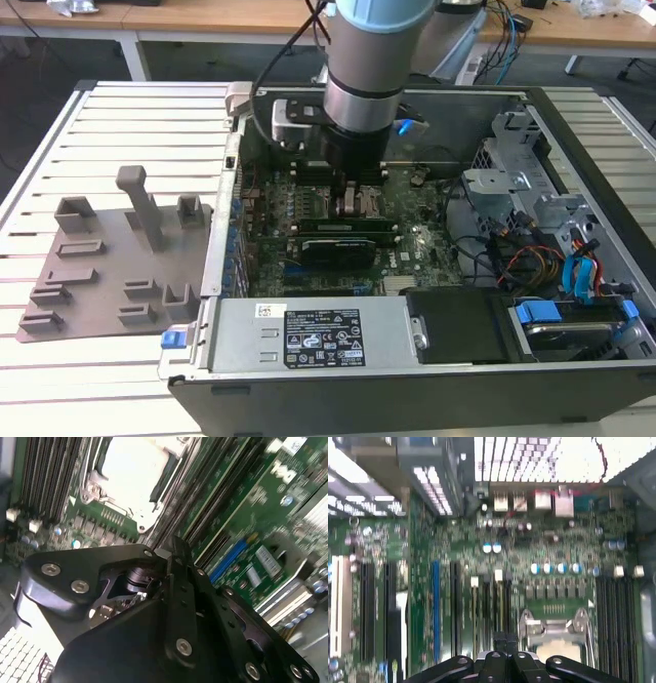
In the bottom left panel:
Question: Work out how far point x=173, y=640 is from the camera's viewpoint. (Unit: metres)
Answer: I'd estimate 0.066 metres.

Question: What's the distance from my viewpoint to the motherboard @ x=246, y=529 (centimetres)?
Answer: Approximately 18.2 centimetres.

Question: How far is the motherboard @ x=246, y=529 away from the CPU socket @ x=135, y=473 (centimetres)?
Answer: ~10.8 centimetres

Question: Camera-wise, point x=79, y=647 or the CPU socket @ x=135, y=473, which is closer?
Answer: Point x=79, y=647 is in front.

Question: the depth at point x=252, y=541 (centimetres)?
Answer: It's roughly 17.4 centimetres from the lens.

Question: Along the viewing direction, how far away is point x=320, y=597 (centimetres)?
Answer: Roughly 20.3 centimetres from the viewpoint.

